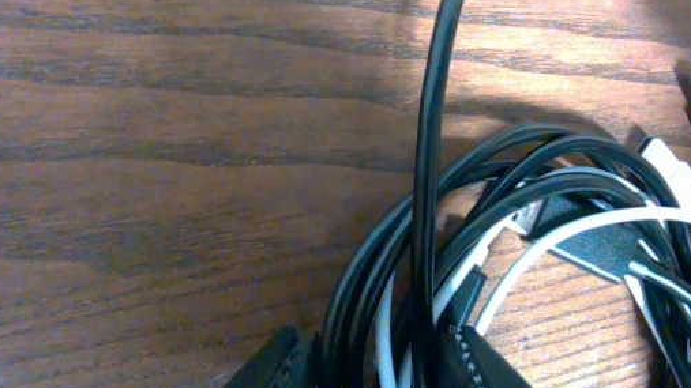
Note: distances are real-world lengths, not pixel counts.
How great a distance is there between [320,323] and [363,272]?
18mm

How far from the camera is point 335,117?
101 mm

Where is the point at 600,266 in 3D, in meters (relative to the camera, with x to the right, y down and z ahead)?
(0.069, 0.020, 0.114)

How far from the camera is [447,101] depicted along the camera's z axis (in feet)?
0.353

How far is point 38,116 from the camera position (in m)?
0.087

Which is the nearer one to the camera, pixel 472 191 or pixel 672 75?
pixel 472 191

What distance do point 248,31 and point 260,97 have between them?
0.014m

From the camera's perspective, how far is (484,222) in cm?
9.6

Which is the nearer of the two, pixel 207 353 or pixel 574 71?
pixel 207 353

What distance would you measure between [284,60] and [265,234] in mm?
38

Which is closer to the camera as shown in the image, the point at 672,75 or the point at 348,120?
the point at 348,120

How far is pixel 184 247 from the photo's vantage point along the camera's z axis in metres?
0.093

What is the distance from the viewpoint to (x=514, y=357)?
11.3 centimetres

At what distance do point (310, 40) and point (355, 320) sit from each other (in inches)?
2.41

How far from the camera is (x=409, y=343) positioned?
0.314ft

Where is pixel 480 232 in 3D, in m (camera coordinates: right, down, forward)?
(0.030, 0.008, 0.096)

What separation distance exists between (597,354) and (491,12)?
98 millimetres

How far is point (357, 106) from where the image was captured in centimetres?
10.2

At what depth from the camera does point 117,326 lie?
90mm

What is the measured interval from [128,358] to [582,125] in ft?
0.405

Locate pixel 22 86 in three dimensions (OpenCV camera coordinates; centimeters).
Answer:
(-6.0, -2.0, 8.6)
